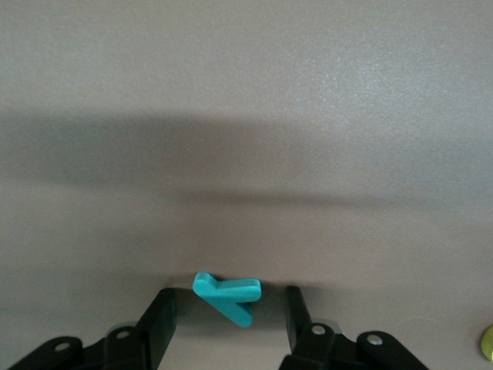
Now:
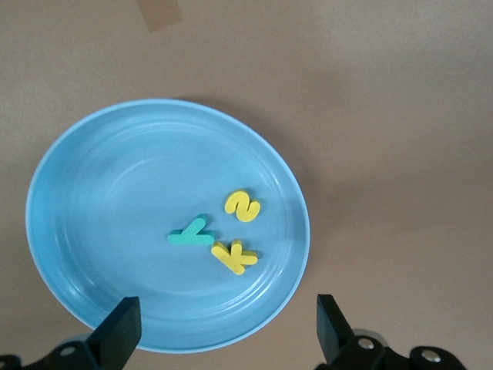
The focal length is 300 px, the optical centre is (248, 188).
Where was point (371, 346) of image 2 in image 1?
on the gripper
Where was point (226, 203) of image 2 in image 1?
out of view
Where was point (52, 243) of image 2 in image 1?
out of view
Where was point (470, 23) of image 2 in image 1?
[159, 88]
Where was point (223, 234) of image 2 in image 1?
out of view
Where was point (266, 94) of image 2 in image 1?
out of view
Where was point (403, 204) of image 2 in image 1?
[54, 318]
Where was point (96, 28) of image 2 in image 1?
out of view
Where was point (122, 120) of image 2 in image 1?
out of view
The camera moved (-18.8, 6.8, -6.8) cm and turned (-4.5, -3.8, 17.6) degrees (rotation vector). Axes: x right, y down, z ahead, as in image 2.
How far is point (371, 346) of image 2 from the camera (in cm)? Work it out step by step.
In image 1: it moves with the camera, so can't triangulate
Estimated depth ~ 10.1 cm
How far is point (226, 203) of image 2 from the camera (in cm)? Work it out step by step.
In image 1: out of view, so can't triangulate
Estimated depth ~ 21.9 cm
